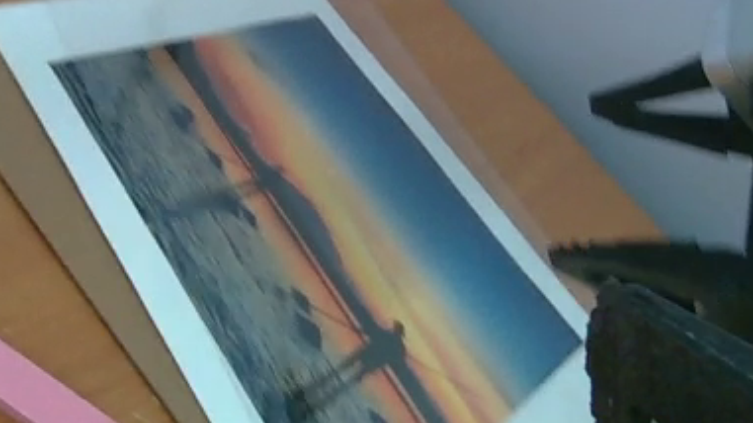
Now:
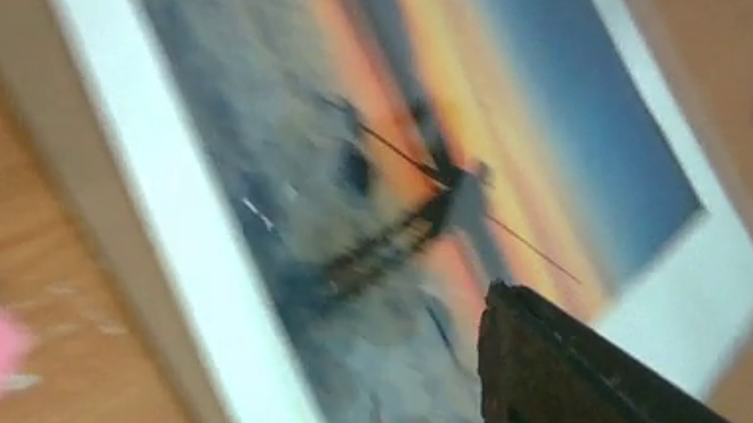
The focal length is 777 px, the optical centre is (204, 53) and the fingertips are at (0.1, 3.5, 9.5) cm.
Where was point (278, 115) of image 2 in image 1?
[252, 303]
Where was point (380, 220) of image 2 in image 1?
[329, 363]
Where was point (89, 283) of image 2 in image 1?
[154, 410]
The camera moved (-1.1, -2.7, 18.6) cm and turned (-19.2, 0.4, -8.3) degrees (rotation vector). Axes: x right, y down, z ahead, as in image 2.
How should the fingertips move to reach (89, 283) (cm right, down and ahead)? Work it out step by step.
In image 1: (154, 410)
Lens distortion: small
Corrected for the turn = (154, 410) rotated by (19.2, -0.4, 8.3) degrees = (124, 118)
Shift in y = 118 - 283 = -165 px
Pixels from centre = 118 - 53 = 65 px
Depth = (focal length × move down - pixels from centre × move ahead) / shift = (777 × (-2.7) - 65 × 18.6) / (-165) = (-2097.9 - 1209) / (-165) = -3306.9 / (-165) = 20.0 cm
Right of the camera = (x - centre x) × depth / focal length = (89 - 204) × 20.0 / 777 = -3.0 cm
Down from the camera = (y - centre y) × depth / focal length = (283 - 53) × 20.0 / 777 = 5.9 cm
From the fingertips = (right, down, depth) - fingertips = (-3.0, 5.9, 20.0) - (0.1, 3.5, 9.5) = (-3.1, 2.4, 10.5) cm
If I closed now, would that point be between the fingertips? no
